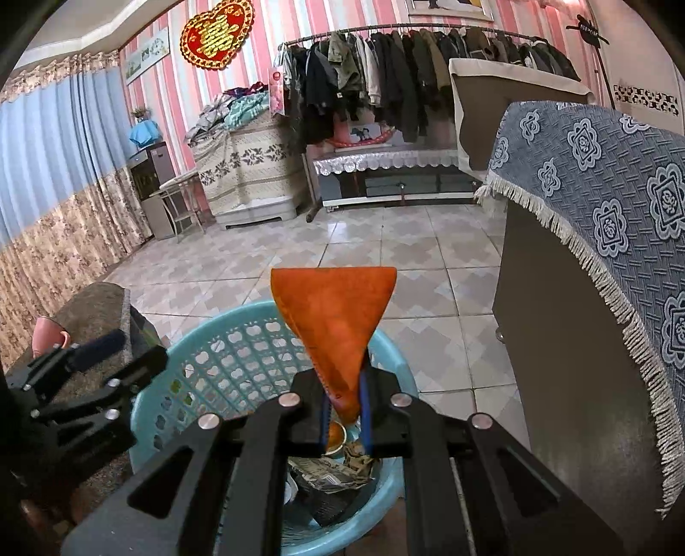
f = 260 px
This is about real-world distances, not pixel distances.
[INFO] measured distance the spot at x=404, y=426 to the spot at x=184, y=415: 0.264 m
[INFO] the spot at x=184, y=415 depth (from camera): 0.219 m
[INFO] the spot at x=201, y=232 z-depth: 2.160 m
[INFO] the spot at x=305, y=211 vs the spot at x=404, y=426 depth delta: 1.930 m
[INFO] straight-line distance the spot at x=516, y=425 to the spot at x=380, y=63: 1.810 m
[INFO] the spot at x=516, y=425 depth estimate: 0.498 m
